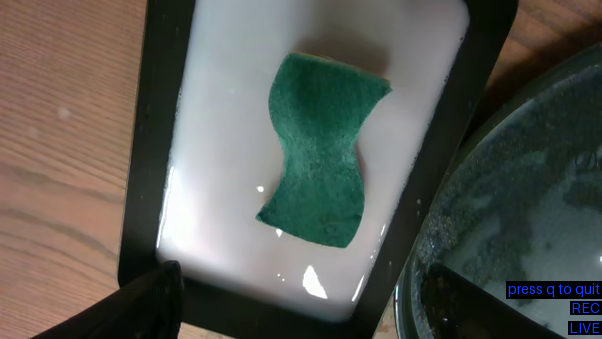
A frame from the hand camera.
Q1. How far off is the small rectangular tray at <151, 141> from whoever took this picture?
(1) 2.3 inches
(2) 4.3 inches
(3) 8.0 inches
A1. 3

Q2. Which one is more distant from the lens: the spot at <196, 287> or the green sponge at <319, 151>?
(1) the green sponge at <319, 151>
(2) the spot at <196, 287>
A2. 2

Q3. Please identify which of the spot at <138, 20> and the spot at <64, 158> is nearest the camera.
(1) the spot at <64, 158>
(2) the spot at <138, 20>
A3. 2

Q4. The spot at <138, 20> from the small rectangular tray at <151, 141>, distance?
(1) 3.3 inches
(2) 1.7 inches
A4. 1

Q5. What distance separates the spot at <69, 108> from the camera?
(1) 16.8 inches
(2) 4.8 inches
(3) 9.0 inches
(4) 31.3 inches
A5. 3

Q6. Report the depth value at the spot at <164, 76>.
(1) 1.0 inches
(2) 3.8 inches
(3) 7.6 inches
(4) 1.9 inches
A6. 3

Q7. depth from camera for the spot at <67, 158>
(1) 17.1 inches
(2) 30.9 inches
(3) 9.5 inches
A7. 3

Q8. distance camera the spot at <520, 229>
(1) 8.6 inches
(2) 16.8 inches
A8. 1

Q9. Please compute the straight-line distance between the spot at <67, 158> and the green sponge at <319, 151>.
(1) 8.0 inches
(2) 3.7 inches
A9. 1

